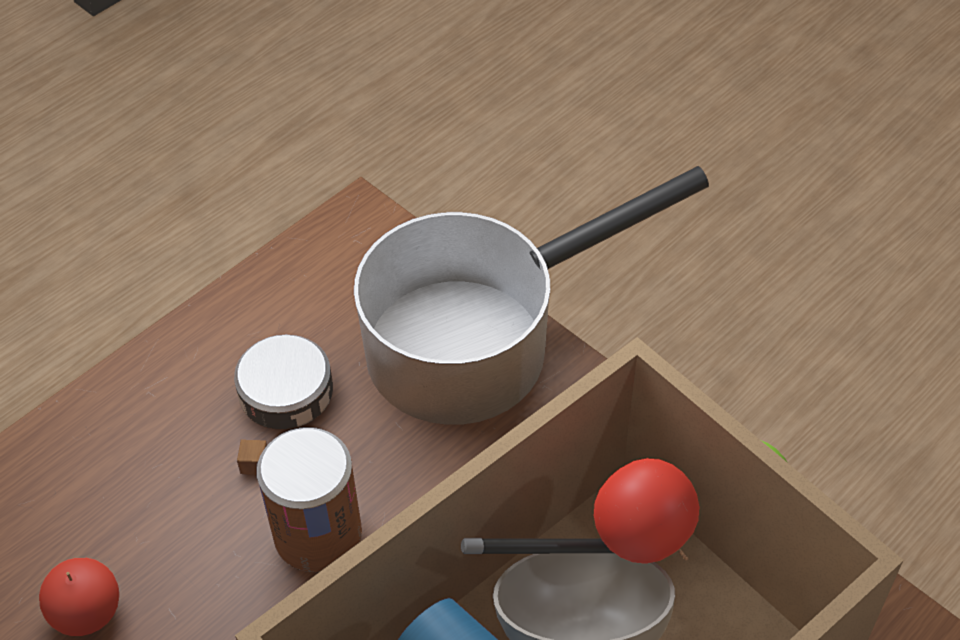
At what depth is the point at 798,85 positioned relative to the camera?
2.46m

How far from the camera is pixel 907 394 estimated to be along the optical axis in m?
2.06

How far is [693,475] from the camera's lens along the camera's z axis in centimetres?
113.8

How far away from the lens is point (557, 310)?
2.16 m

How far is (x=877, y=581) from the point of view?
980 mm

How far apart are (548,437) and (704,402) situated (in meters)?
0.12

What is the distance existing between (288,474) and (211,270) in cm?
115.7

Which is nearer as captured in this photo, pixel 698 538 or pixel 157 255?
pixel 698 538

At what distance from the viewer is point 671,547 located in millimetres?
1022

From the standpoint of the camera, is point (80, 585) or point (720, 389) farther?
point (720, 389)

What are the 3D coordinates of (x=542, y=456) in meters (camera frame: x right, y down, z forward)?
(0.048, 0.105, 1.098)

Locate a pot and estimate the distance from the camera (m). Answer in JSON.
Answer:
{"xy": [473, 305], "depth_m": 1.348}

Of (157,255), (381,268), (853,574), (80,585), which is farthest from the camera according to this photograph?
(157,255)

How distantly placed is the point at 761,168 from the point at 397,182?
0.59m

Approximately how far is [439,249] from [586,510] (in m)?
0.29

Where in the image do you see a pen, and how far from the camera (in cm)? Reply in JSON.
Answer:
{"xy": [534, 546], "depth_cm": 104.8}

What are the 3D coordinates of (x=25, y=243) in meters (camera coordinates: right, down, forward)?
(-0.717, -0.121, 2.259)

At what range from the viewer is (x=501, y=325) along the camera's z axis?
1.33 m

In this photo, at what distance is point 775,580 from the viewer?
3.692ft
